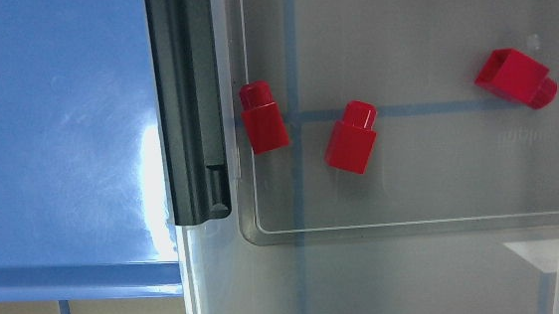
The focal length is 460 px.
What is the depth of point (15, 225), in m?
0.441
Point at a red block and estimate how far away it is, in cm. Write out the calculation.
Pixel: (352, 140)
Edges: (343, 169), (364, 102)
Span in pixels = √((364 - 343)² + (169 - 102)²) = 70 px
Real span ≈ 5.7 cm
Distance from the camera = focal length × real span / span in pixels = 460 × 5.7 / 70 = 37.5 cm
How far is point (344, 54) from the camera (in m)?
0.398
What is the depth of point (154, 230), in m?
0.441
